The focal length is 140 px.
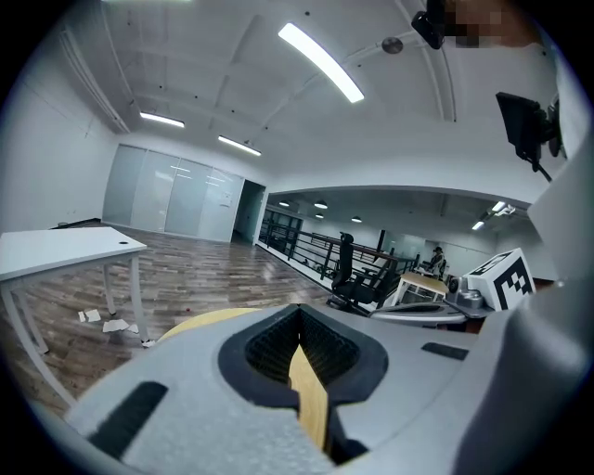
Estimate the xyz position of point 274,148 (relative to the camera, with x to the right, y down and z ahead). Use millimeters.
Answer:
(-773, -2893, 4179)

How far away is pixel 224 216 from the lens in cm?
424.6

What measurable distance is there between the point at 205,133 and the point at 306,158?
3258 millimetres

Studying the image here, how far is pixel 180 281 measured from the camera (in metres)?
1.547

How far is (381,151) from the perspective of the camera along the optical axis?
6.939 feet

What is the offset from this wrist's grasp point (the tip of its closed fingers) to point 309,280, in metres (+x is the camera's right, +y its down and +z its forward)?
(0.248, 0.909, 2.820)

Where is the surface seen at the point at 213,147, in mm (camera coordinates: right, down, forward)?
(-2594, -2769, 3543)

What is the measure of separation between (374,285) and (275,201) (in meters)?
4.337

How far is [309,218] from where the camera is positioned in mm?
5028

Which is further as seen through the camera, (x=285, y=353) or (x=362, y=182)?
(x=362, y=182)

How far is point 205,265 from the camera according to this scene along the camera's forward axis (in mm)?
2295

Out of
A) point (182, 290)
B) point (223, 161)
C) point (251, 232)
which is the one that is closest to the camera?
point (182, 290)

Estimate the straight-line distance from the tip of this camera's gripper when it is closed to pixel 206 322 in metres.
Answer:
0.451

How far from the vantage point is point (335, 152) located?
2.912 meters

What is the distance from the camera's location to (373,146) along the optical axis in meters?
2.221

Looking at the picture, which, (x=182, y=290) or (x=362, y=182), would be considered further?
(x=362, y=182)

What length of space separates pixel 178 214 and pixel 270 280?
342.7cm

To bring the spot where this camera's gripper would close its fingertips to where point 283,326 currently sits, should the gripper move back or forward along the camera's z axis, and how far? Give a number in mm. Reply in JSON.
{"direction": "back", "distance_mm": 27}

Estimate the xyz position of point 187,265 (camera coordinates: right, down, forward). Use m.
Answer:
(-1.906, 0.519, 2.051)

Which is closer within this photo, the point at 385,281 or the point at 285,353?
the point at 285,353

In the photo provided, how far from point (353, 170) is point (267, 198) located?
3374 millimetres

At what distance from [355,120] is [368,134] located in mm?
523

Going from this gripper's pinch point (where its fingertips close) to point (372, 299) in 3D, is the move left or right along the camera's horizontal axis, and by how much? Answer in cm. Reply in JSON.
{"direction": "right", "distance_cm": 94.7}

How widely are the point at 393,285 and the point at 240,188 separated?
4984mm

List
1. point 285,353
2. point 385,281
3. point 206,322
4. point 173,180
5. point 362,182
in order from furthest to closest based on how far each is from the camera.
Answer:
point 173,180 → point 362,182 → point 385,281 → point 206,322 → point 285,353

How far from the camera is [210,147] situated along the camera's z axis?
137.30 inches

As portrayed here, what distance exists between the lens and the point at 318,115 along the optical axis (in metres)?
2.524
